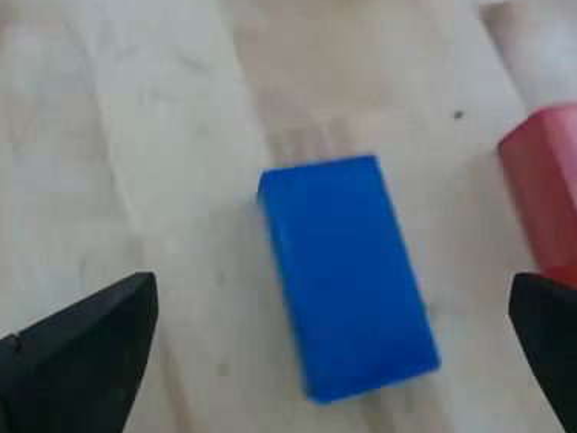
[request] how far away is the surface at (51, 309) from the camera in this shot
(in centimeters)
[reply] I'd estimate 12.0 cm.
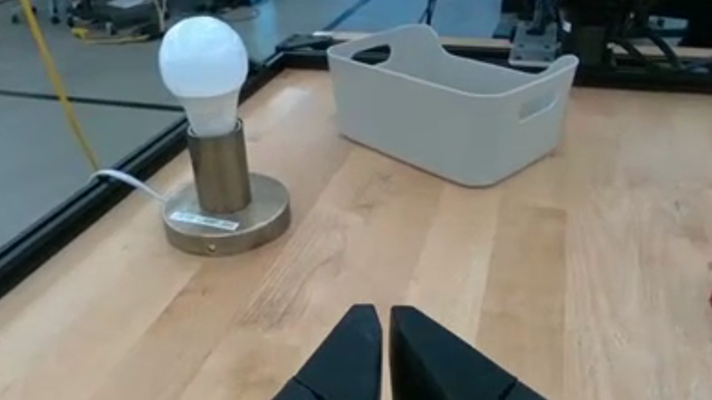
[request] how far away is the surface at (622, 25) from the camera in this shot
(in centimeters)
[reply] I'd estimate 68.5 cm.
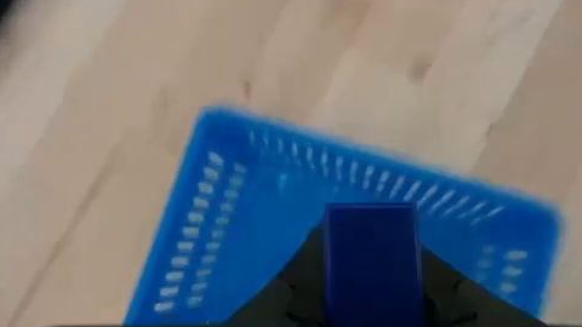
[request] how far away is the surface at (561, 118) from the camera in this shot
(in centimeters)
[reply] I'd estimate 20.7 cm.
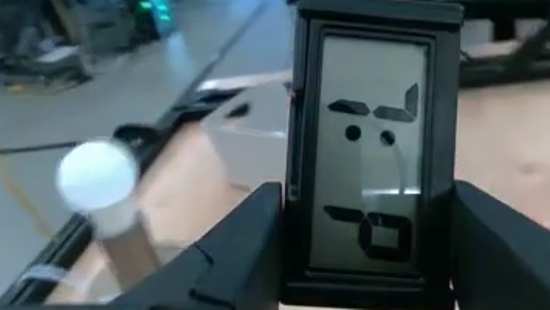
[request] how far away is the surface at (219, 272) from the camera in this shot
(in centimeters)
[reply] I'd estimate 6.9 cm.
